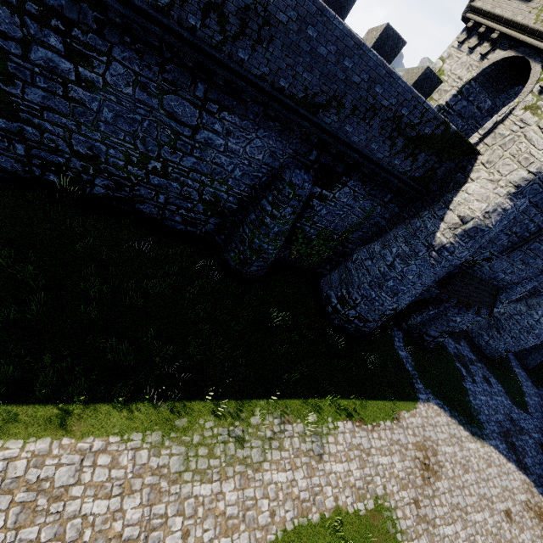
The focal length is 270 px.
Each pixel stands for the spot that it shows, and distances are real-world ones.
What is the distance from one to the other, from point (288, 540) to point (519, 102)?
1832 cm

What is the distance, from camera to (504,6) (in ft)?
39.8

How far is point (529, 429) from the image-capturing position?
71.6 ft

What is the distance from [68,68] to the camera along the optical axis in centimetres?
831

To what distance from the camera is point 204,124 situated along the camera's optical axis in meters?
10.1

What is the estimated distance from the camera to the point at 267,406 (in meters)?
10.8

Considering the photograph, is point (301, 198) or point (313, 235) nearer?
point (301, 198)

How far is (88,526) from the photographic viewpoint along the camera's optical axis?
656 centimetres

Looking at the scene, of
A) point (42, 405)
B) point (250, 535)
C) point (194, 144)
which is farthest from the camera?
point (194, 144)

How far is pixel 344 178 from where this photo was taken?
41.9 ft

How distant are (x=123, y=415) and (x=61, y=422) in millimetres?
1508

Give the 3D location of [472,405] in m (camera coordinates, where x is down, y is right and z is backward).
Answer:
(9.53, 14.31, -19.36)

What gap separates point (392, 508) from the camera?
11.0m

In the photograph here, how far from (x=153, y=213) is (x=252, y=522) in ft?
41.1

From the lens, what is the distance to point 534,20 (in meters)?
11.0

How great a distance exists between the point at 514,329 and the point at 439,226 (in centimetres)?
2007

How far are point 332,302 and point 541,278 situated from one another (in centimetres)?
1289

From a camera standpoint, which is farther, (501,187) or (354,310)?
(354,310)

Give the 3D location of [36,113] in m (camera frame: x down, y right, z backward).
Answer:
(-5.33, -7.93, -9.14)

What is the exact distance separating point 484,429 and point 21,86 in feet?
95.5

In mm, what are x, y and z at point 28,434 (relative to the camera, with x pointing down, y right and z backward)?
(4204, -6257, -6988)

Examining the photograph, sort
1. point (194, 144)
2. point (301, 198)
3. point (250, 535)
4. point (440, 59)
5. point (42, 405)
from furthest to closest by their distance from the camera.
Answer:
point (440, 59) → point (301, 198) → point (194, 144) → point (250, 535) → point (42, 405)

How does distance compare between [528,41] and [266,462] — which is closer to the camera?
[266,462]
